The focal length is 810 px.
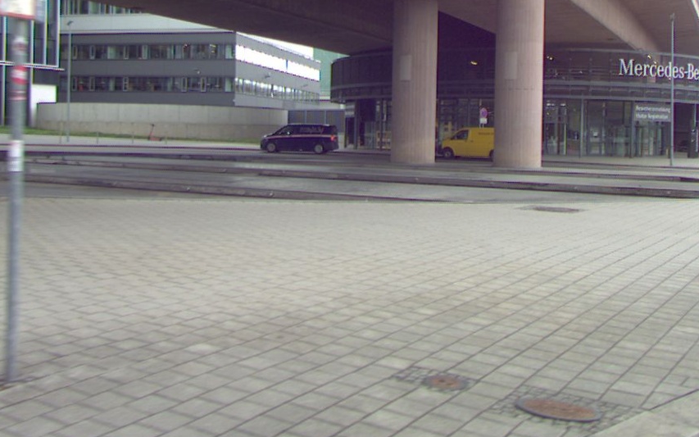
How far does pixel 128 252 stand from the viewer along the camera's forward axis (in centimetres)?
742

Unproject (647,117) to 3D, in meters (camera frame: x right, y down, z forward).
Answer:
(24.67, -8.10, 67.72)

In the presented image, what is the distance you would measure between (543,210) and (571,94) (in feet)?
146

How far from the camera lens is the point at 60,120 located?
221 ft

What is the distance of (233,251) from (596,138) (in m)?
64.8

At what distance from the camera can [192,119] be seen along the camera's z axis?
66.2 metres

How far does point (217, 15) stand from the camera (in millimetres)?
45266

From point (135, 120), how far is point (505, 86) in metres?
39.5

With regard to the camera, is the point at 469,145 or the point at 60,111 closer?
the point at 469,145

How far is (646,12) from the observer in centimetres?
5925

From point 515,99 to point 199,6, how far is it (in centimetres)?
1831

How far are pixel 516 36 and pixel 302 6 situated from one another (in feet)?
52.4

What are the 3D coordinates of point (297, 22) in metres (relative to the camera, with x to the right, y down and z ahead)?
(-3.18, -11.44, 48.41)

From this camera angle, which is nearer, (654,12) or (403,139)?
(403,139)

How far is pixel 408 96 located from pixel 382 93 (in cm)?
2477

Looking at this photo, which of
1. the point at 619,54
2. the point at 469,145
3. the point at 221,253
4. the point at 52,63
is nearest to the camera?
the point at 221,253

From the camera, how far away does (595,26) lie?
162 feet

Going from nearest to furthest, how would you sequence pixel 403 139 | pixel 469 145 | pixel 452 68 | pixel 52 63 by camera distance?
pixel 403 139 → pixel 469 145 → pixel 452 68 → pixel 52 63

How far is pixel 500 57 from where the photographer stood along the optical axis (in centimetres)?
3397

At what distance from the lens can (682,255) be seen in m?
8.83

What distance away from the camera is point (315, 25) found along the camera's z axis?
163 ft

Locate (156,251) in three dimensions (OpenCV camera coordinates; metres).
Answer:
(-1.79, 0.29, 7.57)

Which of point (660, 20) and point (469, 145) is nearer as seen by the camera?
point (469, 145)
